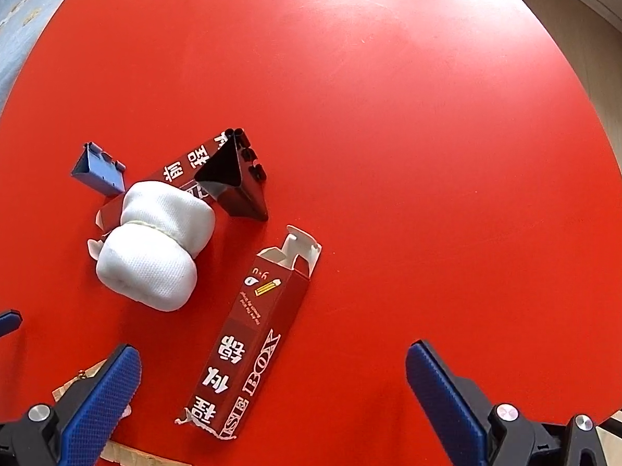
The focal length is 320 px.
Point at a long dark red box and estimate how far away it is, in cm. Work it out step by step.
Location: (253, 341)
Opposite edges: (225, 320), (279, 346)
Size in pixels = √((279 - 225)² + (346 - 320)²) = 60 px
Real size ≈ 2.4 cm
Distance = focal length × real size / size in pixels = 320 × 2.4 / 60 = 12.8 cm
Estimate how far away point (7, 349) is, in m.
0.17
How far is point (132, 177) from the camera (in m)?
0.17
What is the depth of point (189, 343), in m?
0.14
